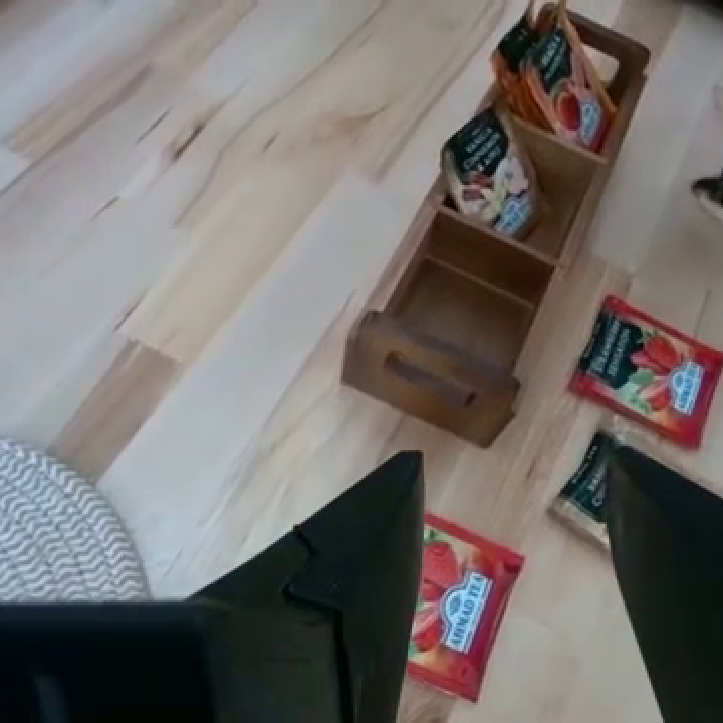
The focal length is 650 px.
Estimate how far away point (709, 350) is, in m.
0.364
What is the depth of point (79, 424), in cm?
28.1
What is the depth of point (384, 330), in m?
0.261
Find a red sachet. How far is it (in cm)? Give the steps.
Pixel: (470, 569)
Endpoints: (425, 682), (476, 536)
Apparent span = sqrt((476 - 425)^2 + (682 - 536)^2) = 155 px
Actual span ≈ 6.3 cm
Distance = focal length * actual span / apparent span = 650 * 6.3 / 155 = 26.4 cm
